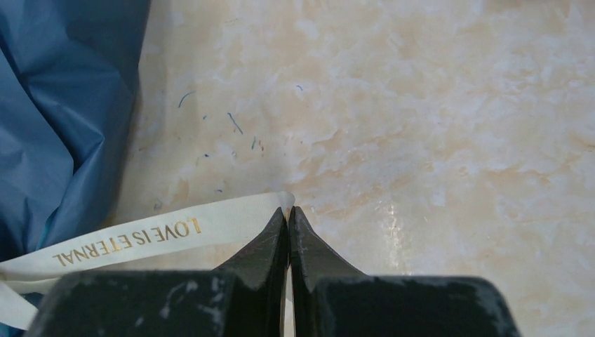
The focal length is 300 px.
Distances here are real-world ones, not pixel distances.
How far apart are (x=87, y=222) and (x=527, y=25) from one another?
39.9cm

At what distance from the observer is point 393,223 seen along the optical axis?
253mm

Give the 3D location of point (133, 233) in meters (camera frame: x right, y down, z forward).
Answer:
(-0.099, 0.038, 0.181)

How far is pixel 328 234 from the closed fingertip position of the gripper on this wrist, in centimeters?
11.6

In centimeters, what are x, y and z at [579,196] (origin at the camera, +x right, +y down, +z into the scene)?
(22.7, 2.1, 24.2)

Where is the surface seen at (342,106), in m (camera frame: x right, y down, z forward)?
(0.040, -0.056, 0.267)

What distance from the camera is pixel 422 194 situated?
0.831ft

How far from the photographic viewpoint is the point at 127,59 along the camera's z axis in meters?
0.252

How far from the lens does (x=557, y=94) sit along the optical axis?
0.830 feet

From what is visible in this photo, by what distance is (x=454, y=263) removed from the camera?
0.804 ft

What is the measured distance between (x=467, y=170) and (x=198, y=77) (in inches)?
9.92

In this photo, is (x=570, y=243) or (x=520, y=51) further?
(x=520, y=51)

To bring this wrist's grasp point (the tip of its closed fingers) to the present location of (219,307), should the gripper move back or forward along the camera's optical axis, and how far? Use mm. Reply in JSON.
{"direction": "back", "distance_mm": 118}

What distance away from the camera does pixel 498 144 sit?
0.252 m

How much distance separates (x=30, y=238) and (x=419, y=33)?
358 mm

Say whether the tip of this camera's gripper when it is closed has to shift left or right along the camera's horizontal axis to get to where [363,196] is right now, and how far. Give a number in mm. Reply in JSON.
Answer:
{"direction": "right", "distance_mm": 60}

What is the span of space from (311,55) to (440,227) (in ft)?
0.611

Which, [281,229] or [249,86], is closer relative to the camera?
[281,229]

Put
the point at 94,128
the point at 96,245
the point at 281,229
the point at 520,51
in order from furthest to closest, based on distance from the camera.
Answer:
1. the point at 520,51
2. the point at 94,128
3. the point at 96,245
4. the point at 281,229

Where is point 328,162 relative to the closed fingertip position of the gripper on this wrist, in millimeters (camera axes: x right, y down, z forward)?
(30, -27, 114)

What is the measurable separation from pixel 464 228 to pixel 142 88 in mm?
312

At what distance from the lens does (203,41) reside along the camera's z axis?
285mm

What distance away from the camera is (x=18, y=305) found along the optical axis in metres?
0.197

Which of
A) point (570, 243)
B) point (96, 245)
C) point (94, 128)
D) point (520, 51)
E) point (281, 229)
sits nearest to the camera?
point (281, 229)

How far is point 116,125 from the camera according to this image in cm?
22.9

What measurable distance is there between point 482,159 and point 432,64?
9.3 centimetres

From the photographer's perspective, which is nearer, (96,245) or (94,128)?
(96,245)
